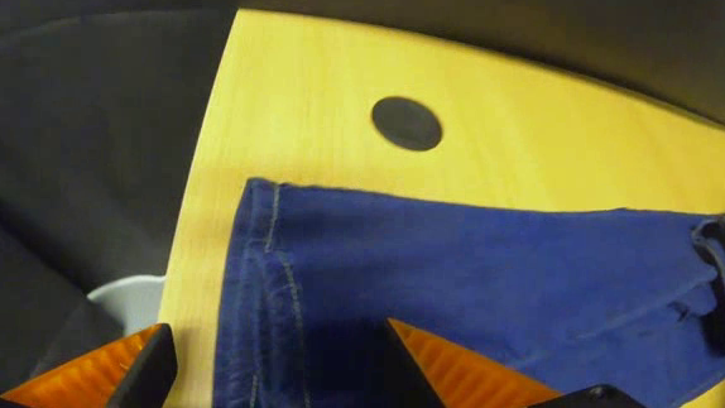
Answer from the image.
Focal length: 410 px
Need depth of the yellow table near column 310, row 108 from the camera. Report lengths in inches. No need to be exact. 11 in
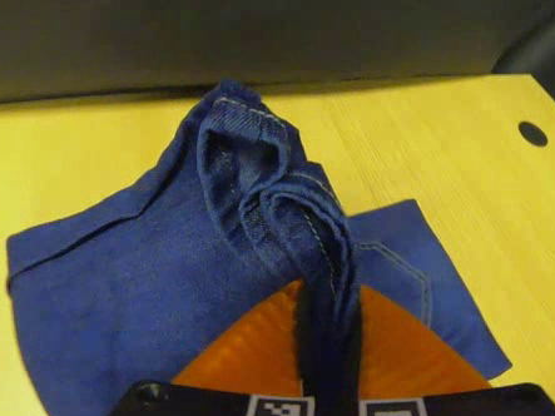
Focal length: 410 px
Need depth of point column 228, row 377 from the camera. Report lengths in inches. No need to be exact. 4 in
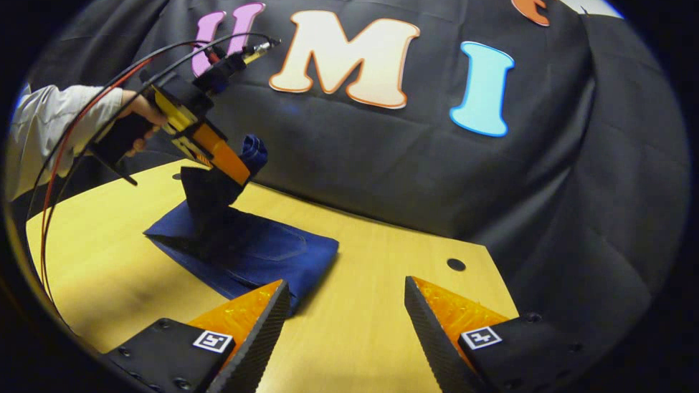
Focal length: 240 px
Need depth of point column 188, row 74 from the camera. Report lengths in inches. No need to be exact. 21 in
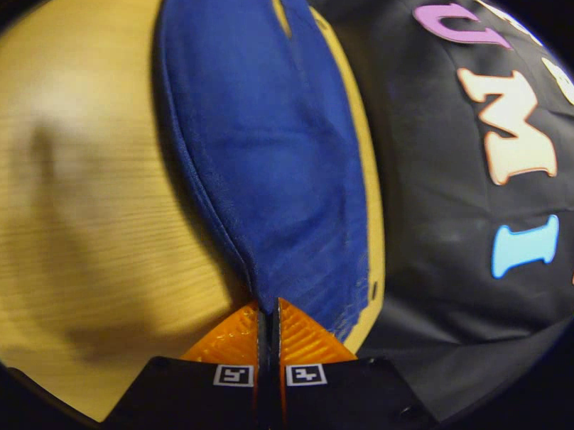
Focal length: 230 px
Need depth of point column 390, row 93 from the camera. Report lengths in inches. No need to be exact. 21 in
